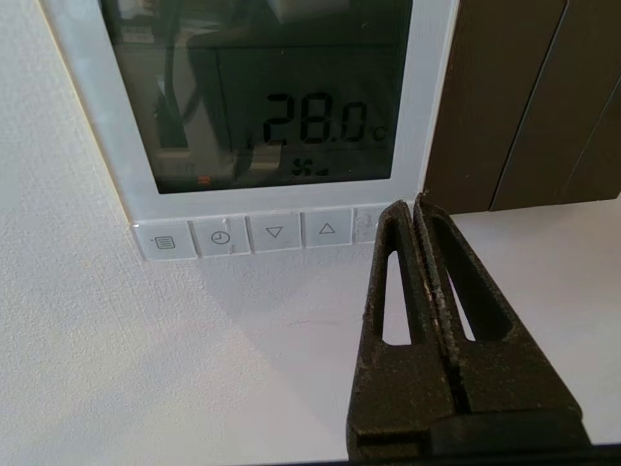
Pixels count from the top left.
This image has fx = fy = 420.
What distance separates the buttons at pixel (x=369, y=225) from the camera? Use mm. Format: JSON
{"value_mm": 129}

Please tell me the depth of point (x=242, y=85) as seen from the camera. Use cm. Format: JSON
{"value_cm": 9.9}

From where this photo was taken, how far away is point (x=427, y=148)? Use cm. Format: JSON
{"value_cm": 11.3}

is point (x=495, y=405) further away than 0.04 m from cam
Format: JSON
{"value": true}

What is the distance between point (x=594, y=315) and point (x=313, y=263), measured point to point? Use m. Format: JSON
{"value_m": 0.164}

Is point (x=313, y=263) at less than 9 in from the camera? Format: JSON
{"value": true}

